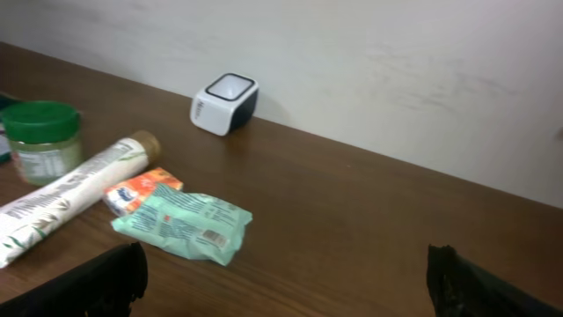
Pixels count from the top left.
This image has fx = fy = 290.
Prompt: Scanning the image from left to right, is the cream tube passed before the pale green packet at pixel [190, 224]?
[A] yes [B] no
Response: A

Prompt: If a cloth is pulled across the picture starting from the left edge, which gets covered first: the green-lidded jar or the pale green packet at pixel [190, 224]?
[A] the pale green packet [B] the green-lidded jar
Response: B

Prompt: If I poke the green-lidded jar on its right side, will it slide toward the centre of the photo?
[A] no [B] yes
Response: A

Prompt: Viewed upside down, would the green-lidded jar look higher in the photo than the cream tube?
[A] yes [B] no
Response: B

